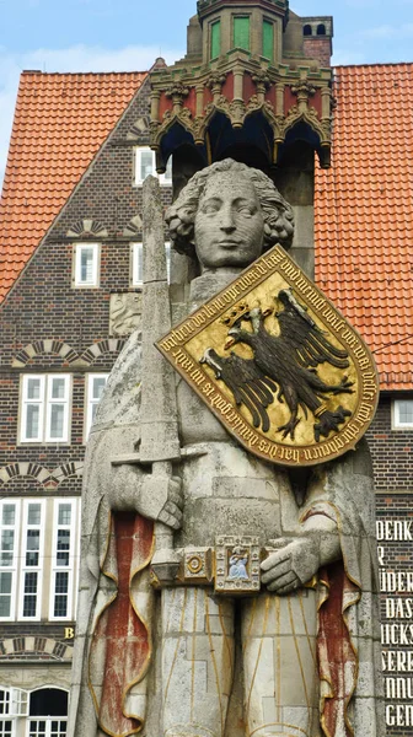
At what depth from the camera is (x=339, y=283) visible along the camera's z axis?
25875mm

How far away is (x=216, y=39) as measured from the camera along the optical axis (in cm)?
1030

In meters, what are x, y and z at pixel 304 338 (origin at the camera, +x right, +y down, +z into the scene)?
(0.49, -0.15, 9.24)

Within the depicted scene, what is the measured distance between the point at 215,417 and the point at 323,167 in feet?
6.46

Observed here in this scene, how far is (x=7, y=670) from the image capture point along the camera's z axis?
24922mm

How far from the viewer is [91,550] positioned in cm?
909

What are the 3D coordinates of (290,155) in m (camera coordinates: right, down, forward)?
(0.48, -1.21, 10.41)

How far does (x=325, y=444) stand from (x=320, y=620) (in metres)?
0.87

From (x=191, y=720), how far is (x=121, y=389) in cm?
180

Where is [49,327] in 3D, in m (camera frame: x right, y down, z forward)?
(-2.27, -0.60, 26.47)

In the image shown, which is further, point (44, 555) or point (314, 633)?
point (44, 555)

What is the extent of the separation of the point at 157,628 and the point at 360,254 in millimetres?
17803

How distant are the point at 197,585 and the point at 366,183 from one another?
19103 millimetres

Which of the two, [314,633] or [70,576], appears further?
[70,576]

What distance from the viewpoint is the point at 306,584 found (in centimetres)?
876

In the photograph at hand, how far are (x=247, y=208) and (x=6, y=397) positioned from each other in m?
17.0

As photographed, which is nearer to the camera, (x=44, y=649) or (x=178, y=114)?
(x=178, y=114)

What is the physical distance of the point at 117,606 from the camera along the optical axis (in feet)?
29.6

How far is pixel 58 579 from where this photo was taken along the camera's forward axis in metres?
25.1

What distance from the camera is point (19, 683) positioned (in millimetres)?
24875

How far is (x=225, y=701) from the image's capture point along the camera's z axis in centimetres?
863
